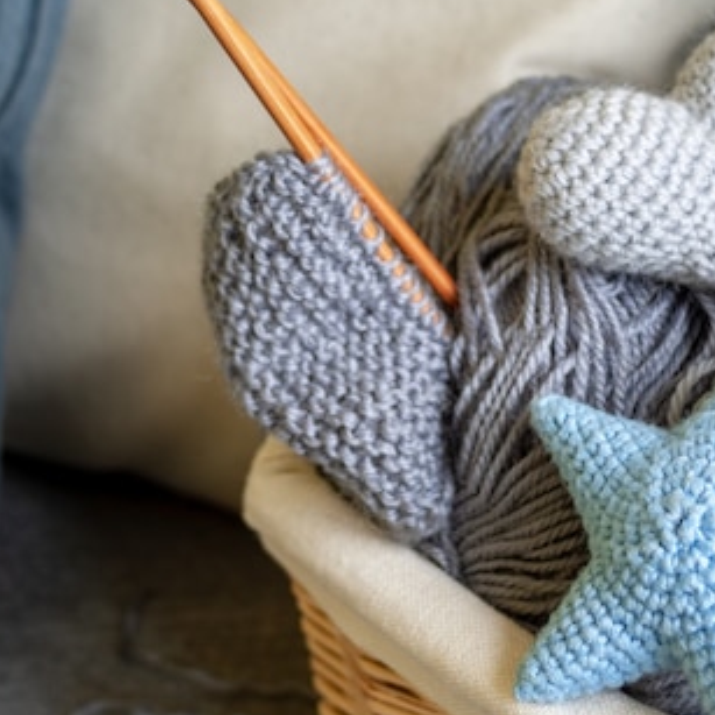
Q1. I'd like the distance from the camera to the cream knitted heart at pixel (690, 161).
A1. The camera is 61.0 centimetres from the cream knitted heart at pixel (690, 161).

Q2. What is the true 3D distance from the cream knitted heart at pixel (690, 161) to the gray yarn skein at pixel (536, 355)?
A2. Roughly 6.6 centimetres.

Q3. Depth reading at the gray yarn skein at pixel (536, 355)?
A3. Estimated at 63.1 centimetres.

